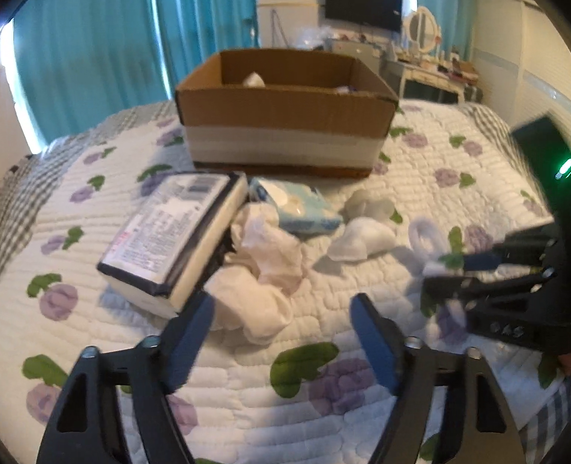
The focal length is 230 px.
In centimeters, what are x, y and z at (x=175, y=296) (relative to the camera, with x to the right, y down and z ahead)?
(-5.8, 3.4, 10.8)

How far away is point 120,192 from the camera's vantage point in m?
0.23

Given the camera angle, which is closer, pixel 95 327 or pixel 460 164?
pixel 95 327

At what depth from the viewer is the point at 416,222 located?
172mm

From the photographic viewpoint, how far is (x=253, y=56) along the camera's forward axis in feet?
0.89

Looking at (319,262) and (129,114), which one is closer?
(319,262)

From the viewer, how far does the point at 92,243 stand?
7.16 inches

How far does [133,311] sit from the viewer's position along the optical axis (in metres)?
0.14

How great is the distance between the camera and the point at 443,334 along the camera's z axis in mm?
137

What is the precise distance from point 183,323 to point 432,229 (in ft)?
0.62

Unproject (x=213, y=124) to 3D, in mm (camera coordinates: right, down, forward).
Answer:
(-67, -101, 193)

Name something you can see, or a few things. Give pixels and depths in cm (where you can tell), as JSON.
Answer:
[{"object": "crumpled white cloth", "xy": [264, 261], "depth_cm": 13.2}, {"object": "cardboard box", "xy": [282, 109], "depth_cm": 18.2}, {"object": "dark screen", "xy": [363, 4]}, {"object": "mirror", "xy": [425, 30]}, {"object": "flat dark-edged white pack", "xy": [170, 239], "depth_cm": 12.7}, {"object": "light blue tissue pack", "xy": [301, 206], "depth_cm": 18.9}]

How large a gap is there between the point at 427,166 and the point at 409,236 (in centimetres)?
16.8

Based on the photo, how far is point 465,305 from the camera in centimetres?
10.6

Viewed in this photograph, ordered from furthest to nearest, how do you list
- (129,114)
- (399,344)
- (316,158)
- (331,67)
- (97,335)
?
(129,114) > (331,67) > (316,158) > (97,335) > (399,344)

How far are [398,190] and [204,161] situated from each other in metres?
0.22

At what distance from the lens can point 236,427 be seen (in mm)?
100

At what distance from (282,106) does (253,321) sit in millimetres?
170
